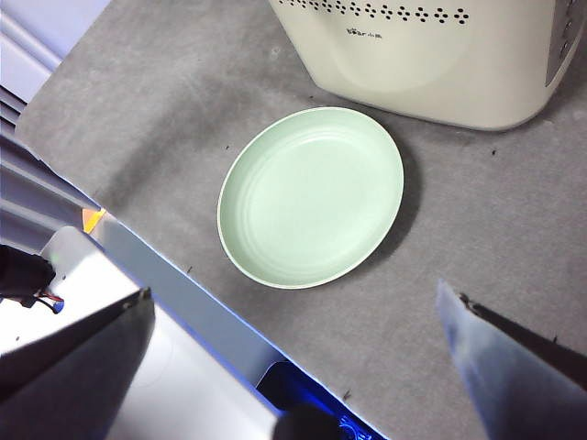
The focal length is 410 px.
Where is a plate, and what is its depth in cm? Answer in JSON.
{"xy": [312, 195], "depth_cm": 42.8}
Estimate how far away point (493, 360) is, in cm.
10.4
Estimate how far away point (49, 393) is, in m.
0.08
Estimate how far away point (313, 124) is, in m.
0.45
